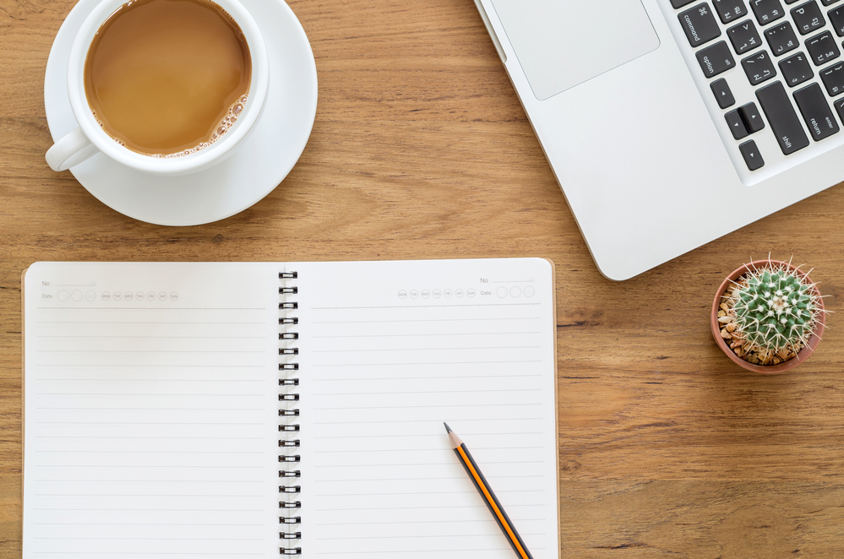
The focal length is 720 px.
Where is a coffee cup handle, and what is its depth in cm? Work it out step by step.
Pixel: (70, 151)
Edges: (47, 163), (89, 141)
Apparent span = √((89 − 47)² + (163 − 141)²) = 47 px
Physical span ≈ 2.5 cm
Depth = focal length × physical span ÷ apparent span = 720 × 2.5 ÷ 47 = 38.3 cm
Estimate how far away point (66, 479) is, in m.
0.434
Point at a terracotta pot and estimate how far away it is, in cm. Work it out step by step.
Pixel: (738, 359)
Edges: (723, 281), (801, 362)
Apparent span = √((801 − 723)² + (362 − 281)²) = 112 px
Physical span ≈ 6.6 cm
Depth = focal length × physical span ÷ apparent span = 720 × 6.6 ÷ 112 = 42.4 cm
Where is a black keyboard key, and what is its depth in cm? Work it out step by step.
Pixel: (782, 117)
Edges: (767, 85), (797, 149)
Apparent span = √((797 − 767)² + (149 − 85)²) = 71 px
Physical span ≈ 4.0 cm
Depth = focal length × physical span ÷ apparent span = 720 × 4.0 ÷ 71 = 40.6 cm
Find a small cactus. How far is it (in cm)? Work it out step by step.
Pixel: (775, 307)
Edges: (735, 284), (814, 329)
Apparent span = √((814 − 735)² + (329 − 284)²) = 91 px
Physical span ≈ 5.0 cm
Depth = focal length × physical span ÷ apparent span = 720 × 5.0 ÷ 91 = 39.6 cm
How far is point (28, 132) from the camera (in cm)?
43.2
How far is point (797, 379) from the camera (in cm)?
44.7
